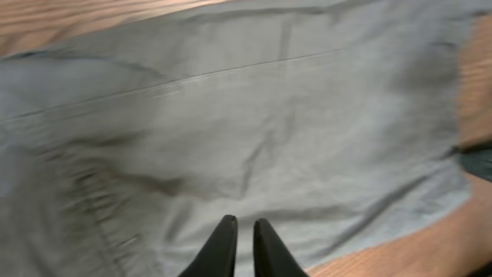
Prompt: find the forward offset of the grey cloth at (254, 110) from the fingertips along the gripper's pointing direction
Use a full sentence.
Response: The fingertips would draw level with the grey cloth at (254, 110) after a forward move of 0.158 meters.

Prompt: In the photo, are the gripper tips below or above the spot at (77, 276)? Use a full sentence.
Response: The gripper tips appear above the spot at (77, 276) in the photo.

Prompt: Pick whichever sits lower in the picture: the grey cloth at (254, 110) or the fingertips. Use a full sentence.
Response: The fingertips are lower in the picture.

